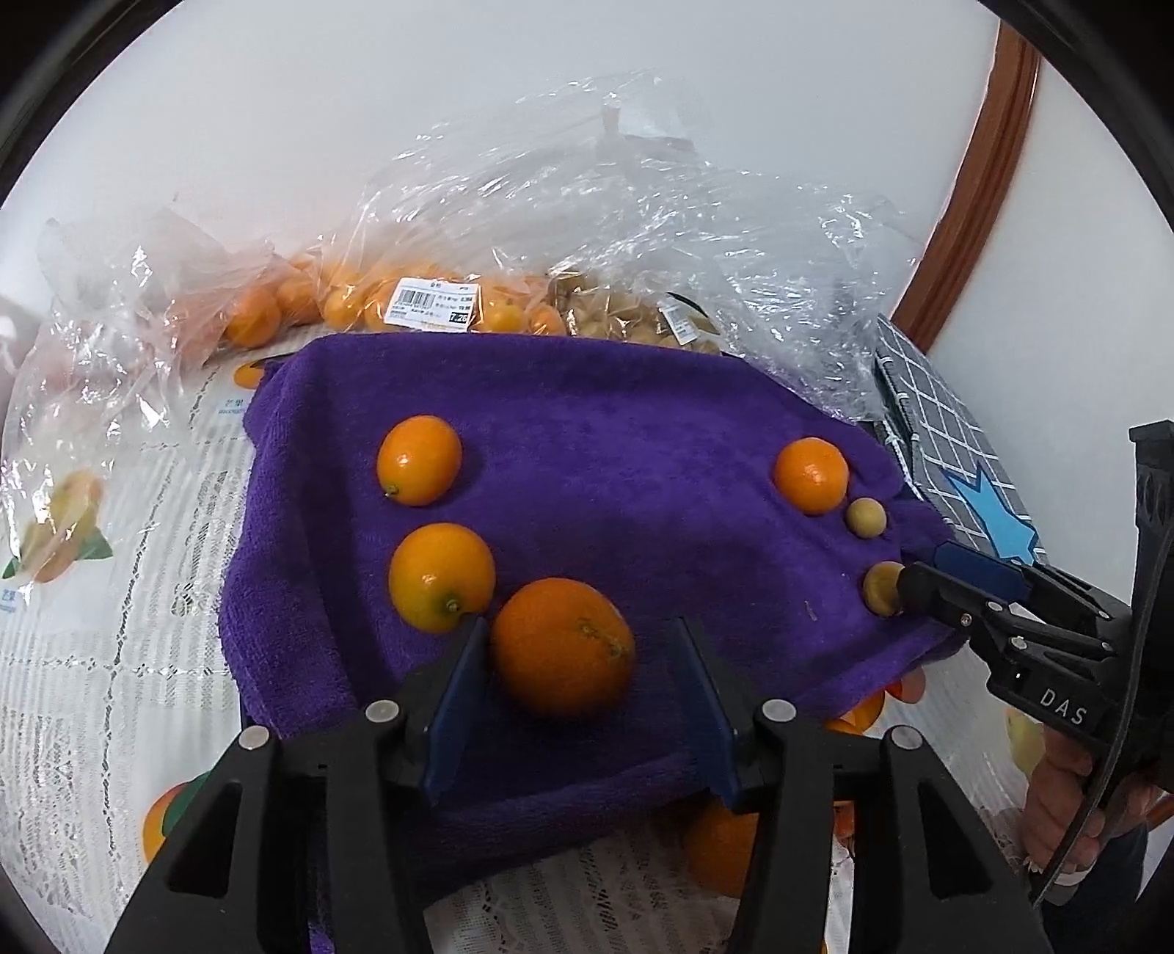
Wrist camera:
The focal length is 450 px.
[request] For grasp planning: is the width of the large orange at [562, 645] more than 2 centimeters? (yes/no)
[reply] yes
[request] In the displayed image, does the purple towel at [622, 442] lie down or up relative to the large orange at [562, 645]?
[reply] up
[request] Along the camera's depth axis, is the large orange at [562, 645] farther or closer than the purple towel at [622, 442]?
[reply] closer
